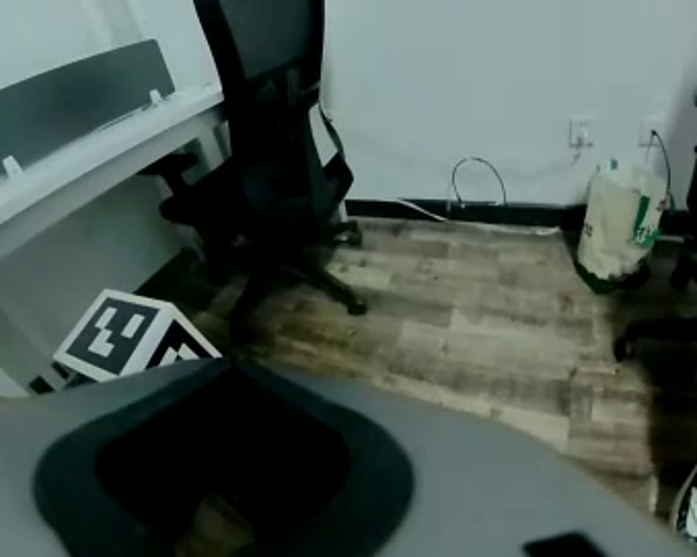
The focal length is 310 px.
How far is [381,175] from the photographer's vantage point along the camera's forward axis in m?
1.282

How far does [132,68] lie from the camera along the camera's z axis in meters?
0.762

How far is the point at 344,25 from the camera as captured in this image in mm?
878

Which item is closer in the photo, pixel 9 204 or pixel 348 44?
pixel 9 204

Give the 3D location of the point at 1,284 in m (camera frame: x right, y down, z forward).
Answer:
(-1.077, 0.091, 0.610)

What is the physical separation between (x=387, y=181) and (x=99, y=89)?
1169mm

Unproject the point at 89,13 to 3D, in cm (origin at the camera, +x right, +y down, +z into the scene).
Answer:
(-84.4, -92.0, 57.4)

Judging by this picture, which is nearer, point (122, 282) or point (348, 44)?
point (348, 44)

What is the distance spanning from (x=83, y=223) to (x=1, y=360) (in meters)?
0.578

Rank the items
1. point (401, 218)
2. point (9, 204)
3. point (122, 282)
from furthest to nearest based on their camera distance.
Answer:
point (401, 218), point (122, 282), point (9, 204)

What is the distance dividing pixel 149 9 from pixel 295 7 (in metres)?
0.799

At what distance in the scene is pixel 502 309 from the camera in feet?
3.264

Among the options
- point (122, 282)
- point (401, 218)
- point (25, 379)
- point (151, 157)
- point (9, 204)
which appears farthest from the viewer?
point (401, 218)

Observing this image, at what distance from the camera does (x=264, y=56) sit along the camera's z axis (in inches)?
22.37

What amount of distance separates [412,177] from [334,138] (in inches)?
19.61

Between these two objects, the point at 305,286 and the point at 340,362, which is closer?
the point at 340,362

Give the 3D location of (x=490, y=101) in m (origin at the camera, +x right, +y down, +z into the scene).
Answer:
(0.509, -0.551, 0.963)

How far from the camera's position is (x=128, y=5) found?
71.1cm

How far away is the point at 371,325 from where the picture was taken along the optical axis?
1029 mm

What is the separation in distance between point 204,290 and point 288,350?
502 mm

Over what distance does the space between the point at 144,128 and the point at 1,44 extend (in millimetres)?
851

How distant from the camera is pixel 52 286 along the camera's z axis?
2.574 ft

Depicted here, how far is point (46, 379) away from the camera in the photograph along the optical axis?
0.741 metres
